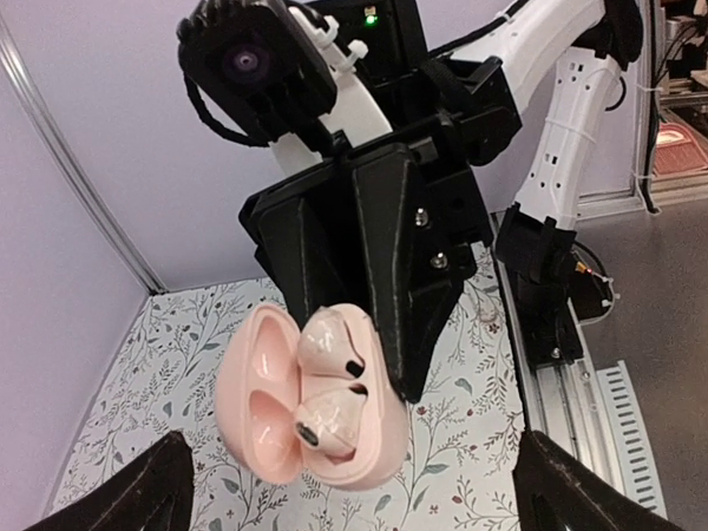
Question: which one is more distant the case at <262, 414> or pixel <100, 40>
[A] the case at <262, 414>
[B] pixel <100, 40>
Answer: B

